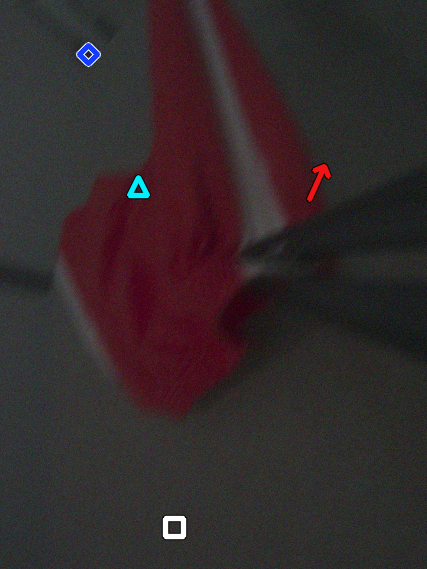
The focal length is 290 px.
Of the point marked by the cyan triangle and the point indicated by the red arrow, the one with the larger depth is the point marked by the cyan triangle.
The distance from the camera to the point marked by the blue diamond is 1102 millimeters.
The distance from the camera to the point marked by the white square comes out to 226 millimeters.
